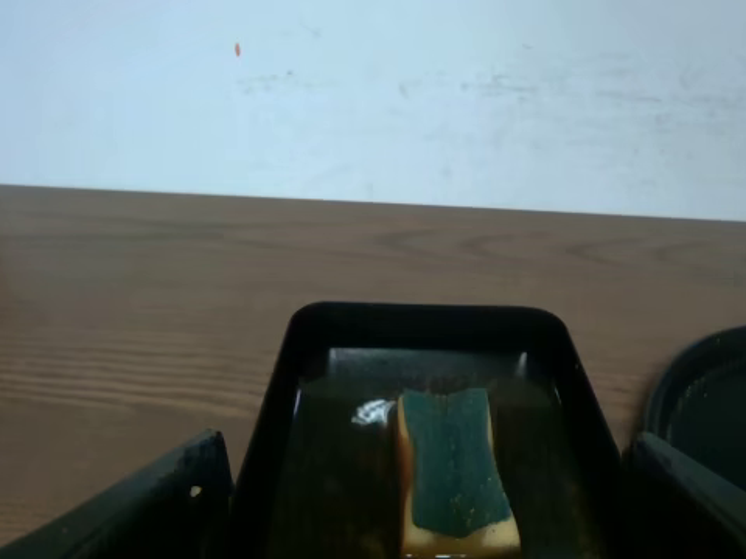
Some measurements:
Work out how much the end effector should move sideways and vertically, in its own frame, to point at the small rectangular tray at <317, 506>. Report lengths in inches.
You'd move 2.2in left and 5.9in down.

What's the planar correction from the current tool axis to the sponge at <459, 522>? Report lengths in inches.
Move 0.6in right and 5.1in down.

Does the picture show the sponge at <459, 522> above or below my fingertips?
In the picture, the sponge at <459, 522> is below the fingertips.

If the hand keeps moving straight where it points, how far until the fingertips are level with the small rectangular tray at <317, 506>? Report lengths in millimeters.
113mm in the pointing direction.

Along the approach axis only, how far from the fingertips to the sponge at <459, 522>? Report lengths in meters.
0.088m ahead.

